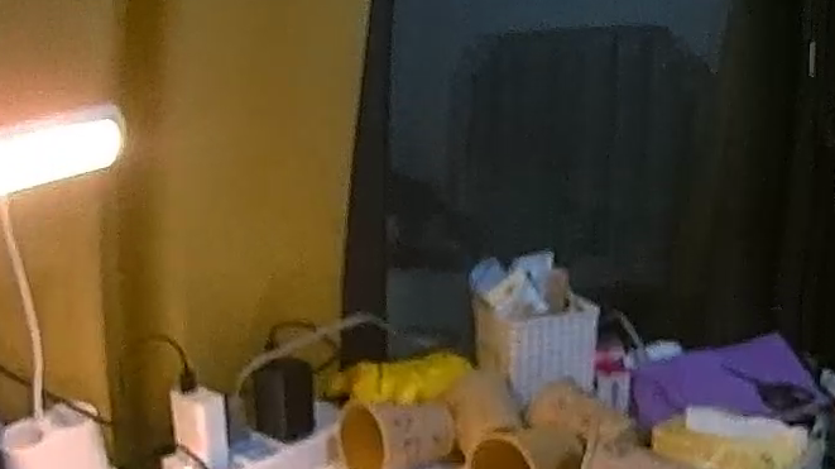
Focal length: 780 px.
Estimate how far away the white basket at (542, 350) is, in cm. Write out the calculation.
Real size ≈ 11.4 cm
Opposite edges: (476, 353), (595, 350)
Size in pixels = √((595 − 476)² + (353 − 350)²) = 119 px
Distance from the camera = focal length × real size / size in pixels = 780 × 11.4 / 119 = 74.7 cm
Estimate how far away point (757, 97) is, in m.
1.239
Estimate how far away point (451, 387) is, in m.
0.688
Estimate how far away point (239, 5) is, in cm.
52.9
